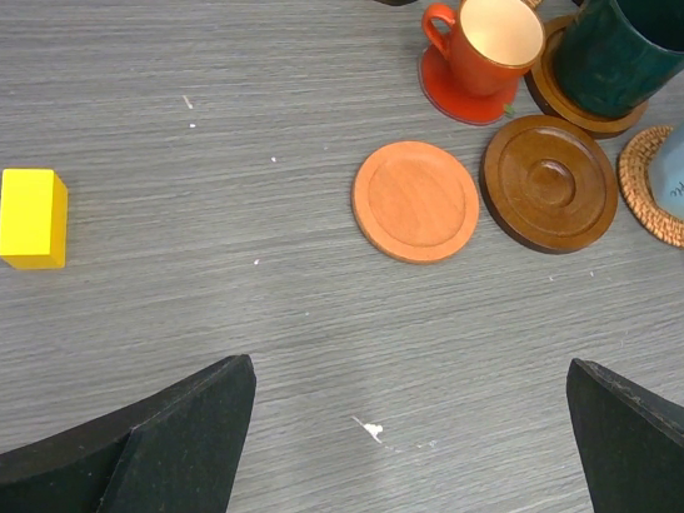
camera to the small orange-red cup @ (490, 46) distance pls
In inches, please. Somewhere near 14.0 in.
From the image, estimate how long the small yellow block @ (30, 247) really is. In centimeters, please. Roughly 5.5 cm at its longest.
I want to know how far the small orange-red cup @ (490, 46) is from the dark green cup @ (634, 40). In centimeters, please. It's about 9.4 cm.
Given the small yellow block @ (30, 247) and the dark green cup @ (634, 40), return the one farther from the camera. It's the dark green cup.
